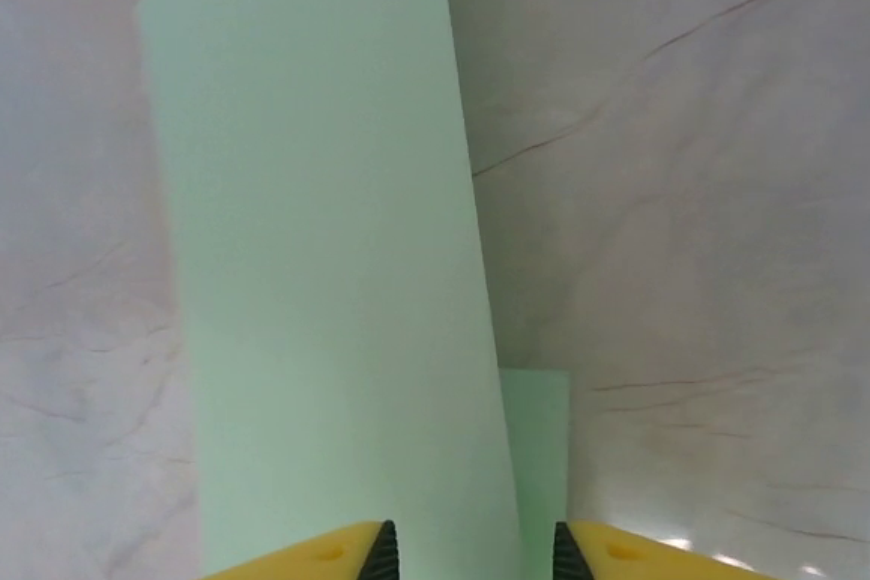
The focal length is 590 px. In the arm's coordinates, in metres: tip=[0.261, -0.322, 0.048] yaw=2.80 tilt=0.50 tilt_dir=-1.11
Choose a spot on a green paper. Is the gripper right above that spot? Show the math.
Green paper: pixel (308, 123)
Where the gripper would land: (528, 482)
Offset right in the picture ~ -0.050 m
Offset up in the picture ~ 0.076 m
Picture right, in the arm's axes = (cos(yaw), sin(yaw)) = (cos(2.80), sin(2.80)) = (-0.942, 0.335)
Picture up, in the arm's axes = (-sin(yaw), cos(yaw)) = (-0.335, -0.942)
Move = offset right * picture right + offset up * picture up = -0.050 * (-0.942, 0.335) + 0.076 * (-0.335, -0.942) = (0.022, -0.088) m
Target = tip + move = (0.261, -0.322) + (0.022, -0.088) = (0.283, -0.410) m
Length of the move = sqrt(0.022**2 + (-0.088)**2) = 0.091 m
Lined up (within 0.02 m)? 0.091 >= 0.02, so no
